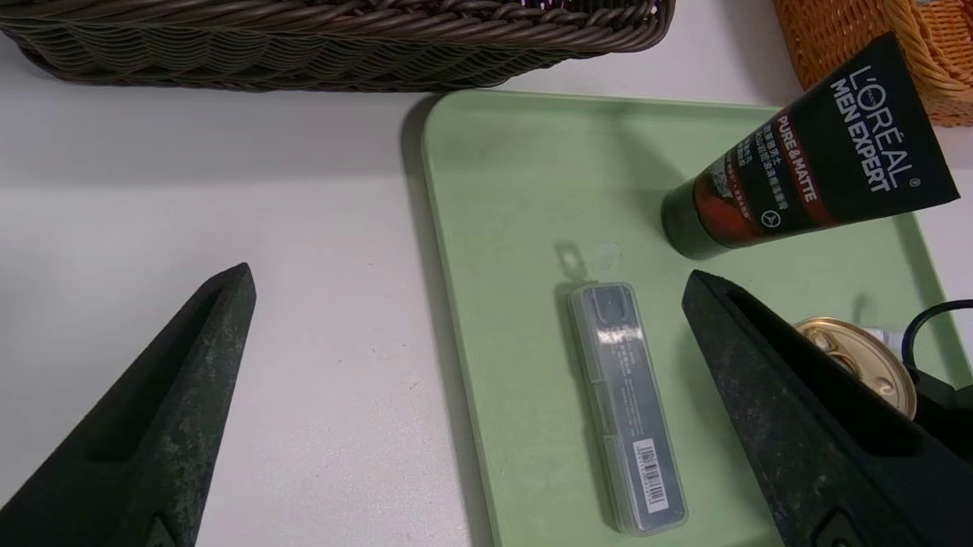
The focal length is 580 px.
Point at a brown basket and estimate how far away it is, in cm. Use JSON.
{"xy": [377, 34], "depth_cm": 19.9}
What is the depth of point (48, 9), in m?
0.163
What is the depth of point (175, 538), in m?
0.082
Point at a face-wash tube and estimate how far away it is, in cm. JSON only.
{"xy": [840, 164], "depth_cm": 26.2}
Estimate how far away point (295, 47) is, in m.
0.229
